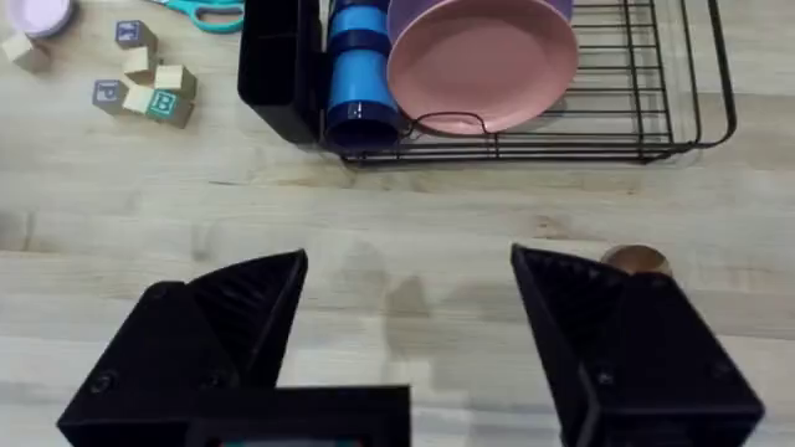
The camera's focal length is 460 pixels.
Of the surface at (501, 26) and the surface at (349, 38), the surface at (349, 38) is lower.
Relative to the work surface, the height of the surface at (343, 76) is 8.8 cm.
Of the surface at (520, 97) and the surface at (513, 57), the surface at (513, 57) is higher.
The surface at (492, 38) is 12.5 cm above the work surface.
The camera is 49.1 cm above the work surface.
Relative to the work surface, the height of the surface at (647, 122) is 0.0 cm.
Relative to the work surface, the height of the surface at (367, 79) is 9.1 cm.
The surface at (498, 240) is 0.0 cm above the work surface.
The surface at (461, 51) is 11.1 cm above the work surface.
